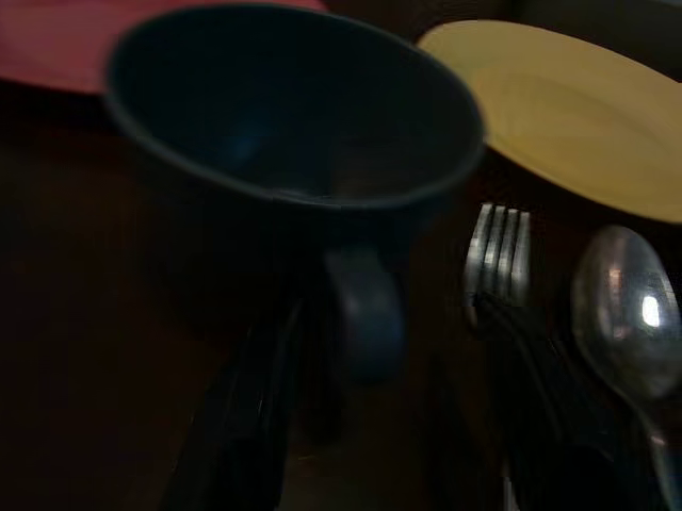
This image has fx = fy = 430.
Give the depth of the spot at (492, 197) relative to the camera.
The depth is 20.1cm.
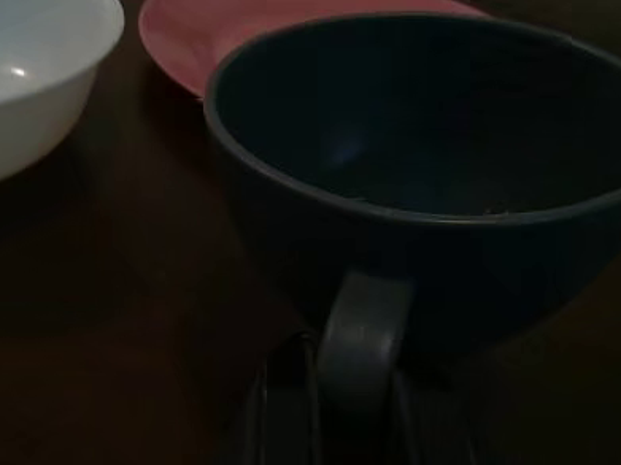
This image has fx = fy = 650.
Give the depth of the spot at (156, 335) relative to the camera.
The depth is 18.6cm.
